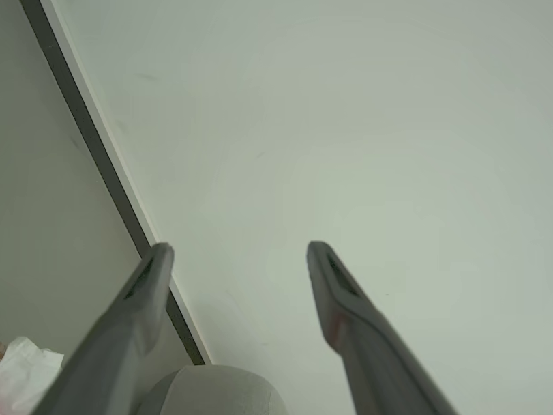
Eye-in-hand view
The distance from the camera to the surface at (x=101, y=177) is 731 millimeters.
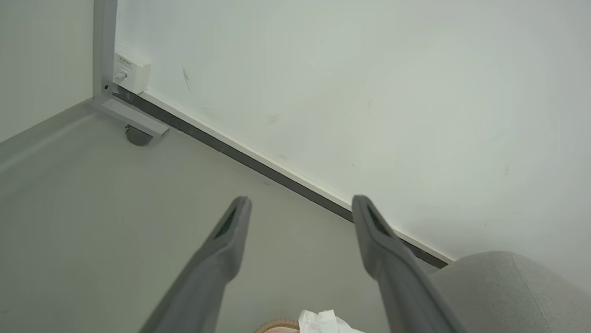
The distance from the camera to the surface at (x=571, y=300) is 463 millimeters.
